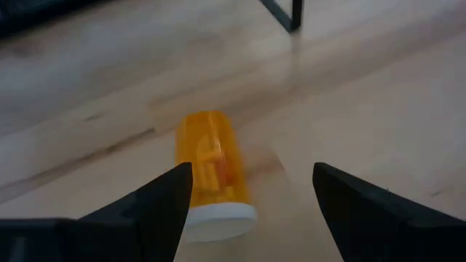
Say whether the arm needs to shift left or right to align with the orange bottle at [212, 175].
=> left
